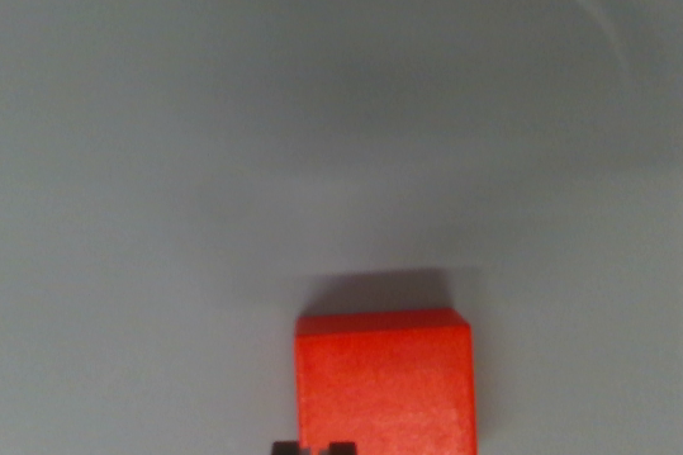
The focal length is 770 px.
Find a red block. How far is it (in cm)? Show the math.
Location: (383, 378)
Edge pixels: (299, 411), (472, 401)
Span in the image = sqrt((472 - 299)**2 + (411 - 401)**2) = 173 px
Real span ~ 4.4 cm
Depth = focal length * real span / span in the image = 770 * 4.4 / 173 = 19.6 cm
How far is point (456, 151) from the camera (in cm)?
21.5
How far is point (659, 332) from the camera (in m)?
0.220
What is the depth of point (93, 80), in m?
0.210
